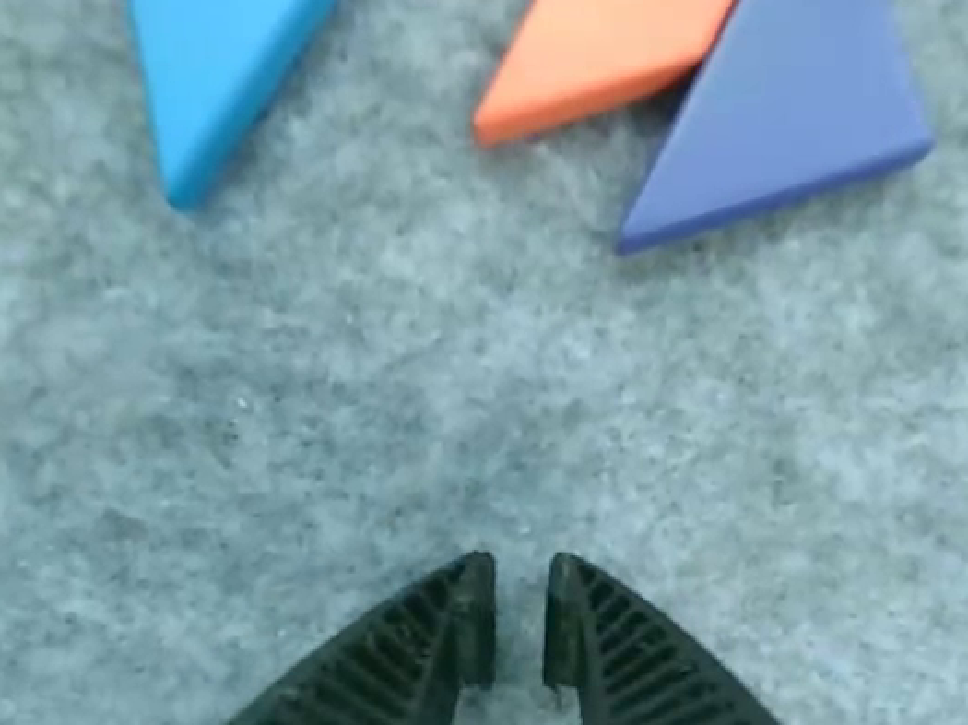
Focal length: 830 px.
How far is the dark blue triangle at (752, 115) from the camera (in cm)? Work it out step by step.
Real span ≈ 2.6 cm
Edge pixels: (725, 27), (780, 205)
Apparent span = √((780 − 725)² + (205 − 27)²) = 186 px
Depth = focal length × real span / apparent span = 830 × 2.6 / 186 = 11.6 cm
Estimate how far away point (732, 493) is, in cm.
12.2
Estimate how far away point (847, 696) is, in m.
0.121
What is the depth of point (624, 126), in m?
0.123
